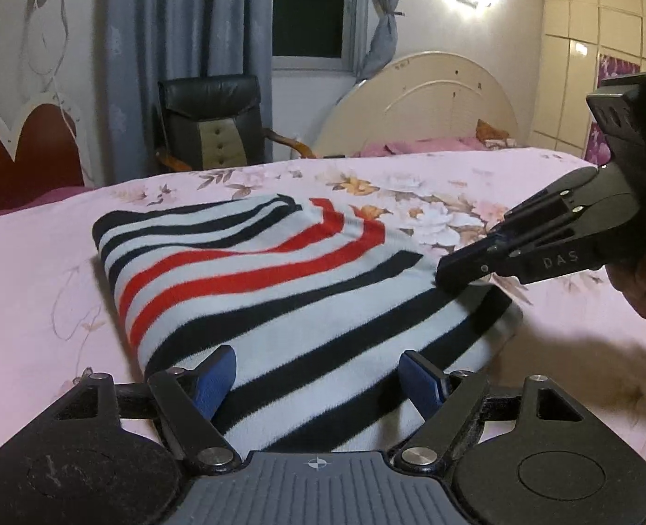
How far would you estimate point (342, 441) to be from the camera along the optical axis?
131mm

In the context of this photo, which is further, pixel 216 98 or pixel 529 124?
pixel 529 124

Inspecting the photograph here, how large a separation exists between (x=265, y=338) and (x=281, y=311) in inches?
0.88

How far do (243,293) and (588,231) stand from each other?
0.20 m

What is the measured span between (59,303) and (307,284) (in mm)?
212

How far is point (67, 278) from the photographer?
261mm

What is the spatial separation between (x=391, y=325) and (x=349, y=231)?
0.383 feet

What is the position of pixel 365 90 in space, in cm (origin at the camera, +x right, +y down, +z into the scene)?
(23.9, -97.2, 180.0)

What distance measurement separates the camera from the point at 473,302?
0.22 meters

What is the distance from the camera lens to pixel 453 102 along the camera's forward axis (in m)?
2.09

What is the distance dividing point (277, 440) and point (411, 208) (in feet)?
1.25

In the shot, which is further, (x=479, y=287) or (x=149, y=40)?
(x=149, y=40)

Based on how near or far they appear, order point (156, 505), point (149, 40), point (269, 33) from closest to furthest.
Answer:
1. point (156, 505)
2. point (149, 40)
3. point (269, 33)

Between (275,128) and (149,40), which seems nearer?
(149,40)

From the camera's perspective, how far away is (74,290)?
248 mm

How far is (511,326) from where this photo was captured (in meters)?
0.22

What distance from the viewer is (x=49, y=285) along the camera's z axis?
0.25 metres

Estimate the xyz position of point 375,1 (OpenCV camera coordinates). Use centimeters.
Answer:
(30.0, -149.4, 157.6)

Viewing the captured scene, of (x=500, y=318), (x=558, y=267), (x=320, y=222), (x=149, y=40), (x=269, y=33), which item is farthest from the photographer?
(x=269, y=33)

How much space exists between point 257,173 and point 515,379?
431mm

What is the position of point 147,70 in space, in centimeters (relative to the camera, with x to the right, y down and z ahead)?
(-73.2, -81.7, 117.8)

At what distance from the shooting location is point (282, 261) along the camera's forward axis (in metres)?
0.24

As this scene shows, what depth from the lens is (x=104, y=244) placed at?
0.824ft
